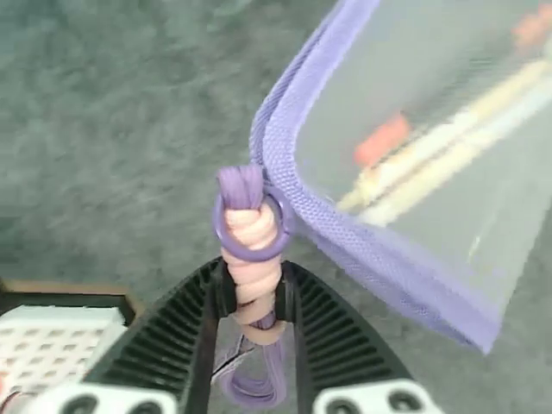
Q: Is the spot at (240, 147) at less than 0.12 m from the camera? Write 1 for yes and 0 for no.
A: 0
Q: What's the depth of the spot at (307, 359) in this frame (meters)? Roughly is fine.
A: approximately 0.09 m
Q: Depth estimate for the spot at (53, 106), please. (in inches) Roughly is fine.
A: approximately 7 in
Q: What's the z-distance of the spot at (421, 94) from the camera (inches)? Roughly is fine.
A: approximately 8 in
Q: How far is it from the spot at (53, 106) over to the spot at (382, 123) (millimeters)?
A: approximately 158 mm
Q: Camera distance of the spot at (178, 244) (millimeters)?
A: approximately 209 mm
